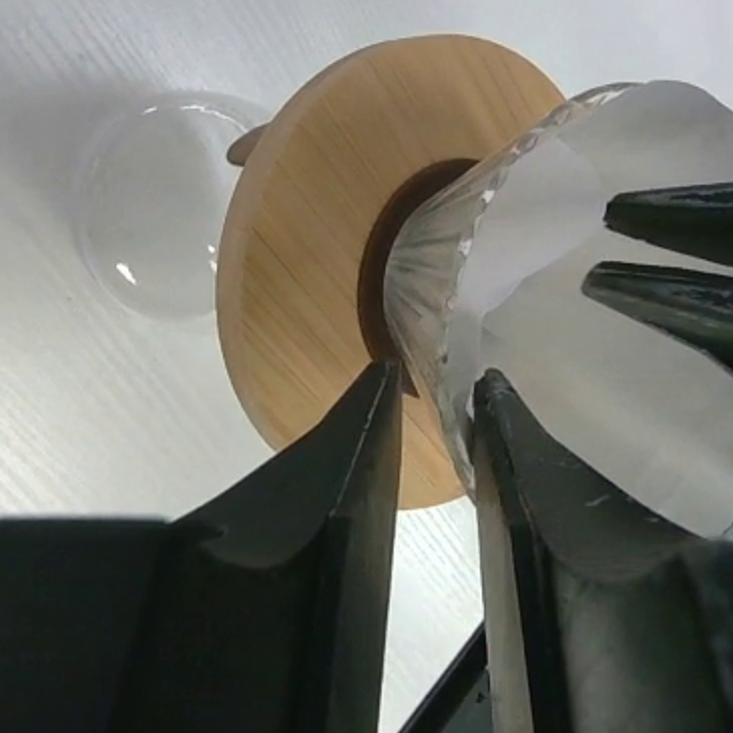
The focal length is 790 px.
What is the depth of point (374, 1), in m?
0.339
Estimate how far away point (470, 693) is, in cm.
45.8
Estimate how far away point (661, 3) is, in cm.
47.1
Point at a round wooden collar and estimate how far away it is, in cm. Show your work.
Location: (308, 241)
Edges: (229, 376), (466, 37)
Apparent span = sqrt((466 - 229)**2 + (376 - 37)**2) = 414 px
Physical span ~ 9.5 cm
Depth = focal length * physical span / apparent span = 790 * 9.5 / 414 = 18.1 cm
